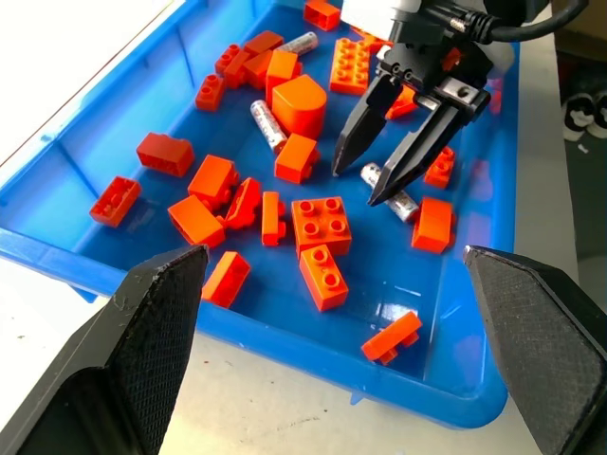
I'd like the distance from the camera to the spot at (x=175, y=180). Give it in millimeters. around 234 millimeters
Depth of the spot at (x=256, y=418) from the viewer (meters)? around 0.172 meters
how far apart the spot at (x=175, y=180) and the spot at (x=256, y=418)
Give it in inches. around 5.7 inches
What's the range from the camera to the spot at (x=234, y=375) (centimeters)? around 18.2 centimeters
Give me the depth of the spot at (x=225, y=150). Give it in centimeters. around 25.0 centimeters
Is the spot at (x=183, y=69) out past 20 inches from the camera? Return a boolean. false
